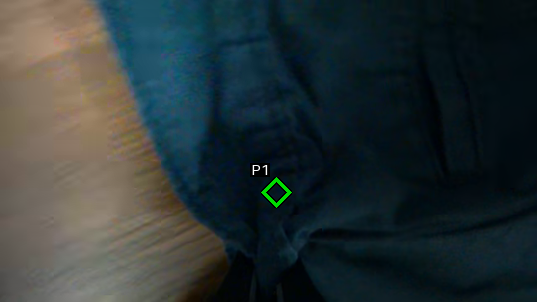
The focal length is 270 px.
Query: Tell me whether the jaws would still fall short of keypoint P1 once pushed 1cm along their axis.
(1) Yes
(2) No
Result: (1) Yes
